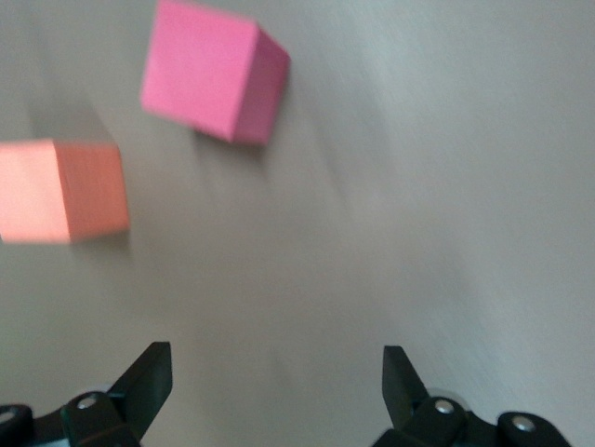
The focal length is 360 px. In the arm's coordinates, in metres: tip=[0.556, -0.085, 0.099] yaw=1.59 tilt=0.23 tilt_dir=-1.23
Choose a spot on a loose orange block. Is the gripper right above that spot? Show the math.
Loose orange block: at (60, 191)
Where the gripper would land: (317, 289)
Error right in the picture ≈ -0.158 m
Error up in the picture ≈ 0.077 m
Picture right, in the arm's axes = (cos(yaw), sin(yaw)) = (cos(1.59), sin(1.59)) = (-0.019, 1.000)
Picture up, in the arm's axes = (-sin(yaw), cos(yaw)) = (-1.000, -0.019)
Move = error right * picture right + error up * picture up = -0.158 * (-0.019, 1.000) + 0.077 * (-1.000, -0.019) = (-0.074, -0.159) m
Goal = tip + move = (0.556, -0.085) + (-0.074, -0.159) = (0.482, -0.244) m
Length of the move = sqrt((-0.074)^2 + (-0.159)^2) = 0.175 m
Lined up (within 0.02 m)? 0.175 >= 0.02, so no
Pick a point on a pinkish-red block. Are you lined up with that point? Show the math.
Pinkish-red block: at (212, 70)
Where the gripper would land: (317, 289)
Error right in the picture ≈ -0.044 m
Error up in the picture ≈ 0.141 m
Picture right, in the arm's axes = (cos(yaw), sin(yaw)) = (cos(1.59), sin(1.59)) = (-0.019, 1.000)
Picture up, in the arm's axes = (-sin(yaw), cos(yaw)) = (-1.000, -0.019)
Move = error right * picture right + error up * picture up = -0.044 * (-0.019, 1.000) + 0.141 * (-1.000, -0.019) = (-0.140, -0.047) m
Goal = tip + move = (0.556, -0.085) + (-0.140, -0.047) = (0.416, -0.132) m
Length of the move = sqrt((-0.140)^2 + (-0.047)^2) = 0.148 m
Lined up (within 0.02 m)? 0.148 >= 0.02, so no
